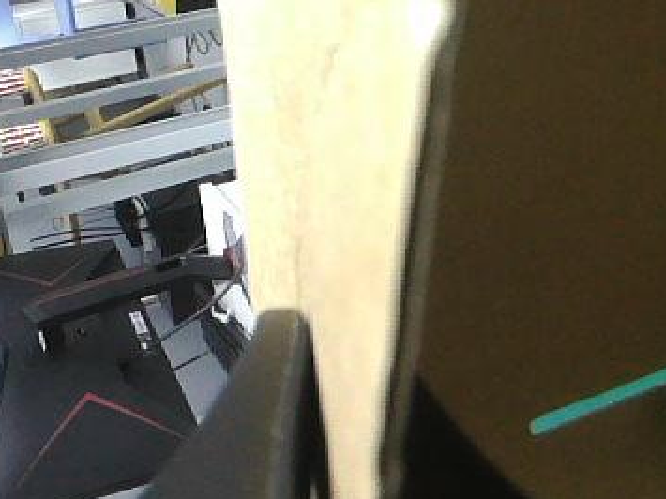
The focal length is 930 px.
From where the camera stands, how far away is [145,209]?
3448 millimetres

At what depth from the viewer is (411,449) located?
0.086m

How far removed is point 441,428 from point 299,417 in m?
0.014

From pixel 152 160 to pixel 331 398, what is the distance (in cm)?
333.2

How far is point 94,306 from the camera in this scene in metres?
2.460

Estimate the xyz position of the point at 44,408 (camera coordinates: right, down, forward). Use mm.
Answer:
(-696, 377, 2300)

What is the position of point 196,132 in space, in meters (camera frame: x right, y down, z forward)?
(-0.503, -0.429, 3.368)

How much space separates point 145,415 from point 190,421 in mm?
112

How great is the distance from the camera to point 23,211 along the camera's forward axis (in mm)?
3100

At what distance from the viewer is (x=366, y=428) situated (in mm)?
89

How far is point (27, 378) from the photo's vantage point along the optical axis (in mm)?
2393

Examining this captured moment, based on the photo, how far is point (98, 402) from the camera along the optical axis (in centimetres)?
230.6

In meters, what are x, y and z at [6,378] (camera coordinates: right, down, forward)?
(-0.823, 0.320, 2.399)

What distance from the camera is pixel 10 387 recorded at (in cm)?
237.3

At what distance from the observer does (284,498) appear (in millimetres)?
79
